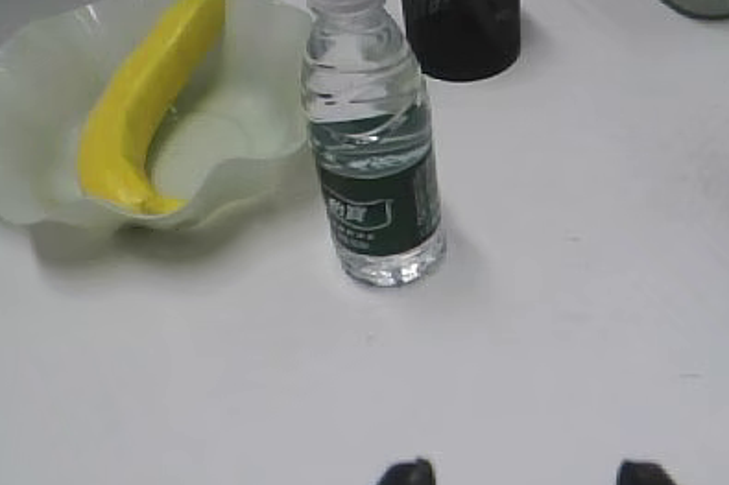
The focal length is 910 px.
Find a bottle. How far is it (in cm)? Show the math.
Position in the image: (364, 94)
Edge pixels: (309, 124), (427, 101)
Size in the image = sqrt((427 - 309)^2 + (124 - 101)^2) = 120 px
True size: about 5.4 cm
Distance from the camera = focal length * true size / size in the image = 910 * 5.4 / 120 = 41.0 cm
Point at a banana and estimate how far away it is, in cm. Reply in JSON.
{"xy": [146, 82], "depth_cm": 54.2}
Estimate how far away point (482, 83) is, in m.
0.600
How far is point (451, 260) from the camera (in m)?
0.492
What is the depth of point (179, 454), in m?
0.416
